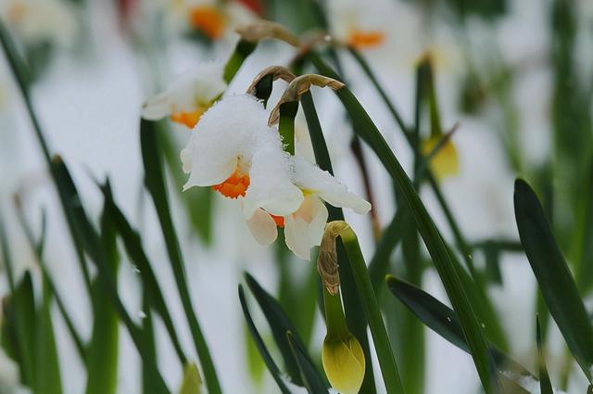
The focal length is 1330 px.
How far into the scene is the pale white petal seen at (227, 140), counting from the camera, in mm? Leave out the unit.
491
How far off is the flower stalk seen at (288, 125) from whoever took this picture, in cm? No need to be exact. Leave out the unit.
50
